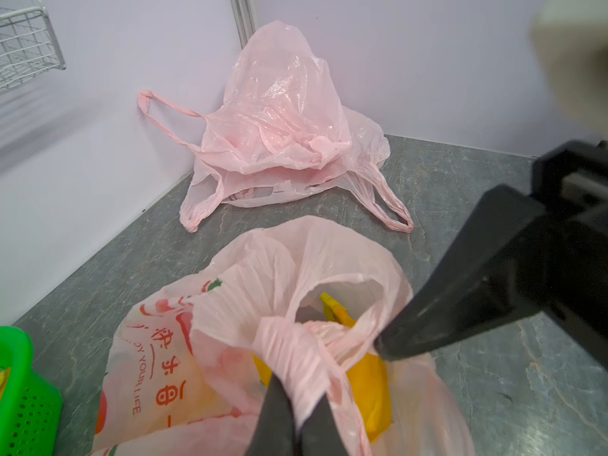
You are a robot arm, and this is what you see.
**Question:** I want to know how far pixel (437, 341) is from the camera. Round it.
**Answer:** 10 cm

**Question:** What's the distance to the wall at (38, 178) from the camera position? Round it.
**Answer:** 37 cm

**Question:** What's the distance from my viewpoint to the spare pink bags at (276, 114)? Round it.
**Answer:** 50 cm

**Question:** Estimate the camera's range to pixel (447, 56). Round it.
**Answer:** 48 cm

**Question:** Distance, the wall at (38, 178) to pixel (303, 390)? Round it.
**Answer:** 52 cm

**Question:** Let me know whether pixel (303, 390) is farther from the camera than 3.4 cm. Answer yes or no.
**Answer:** yes

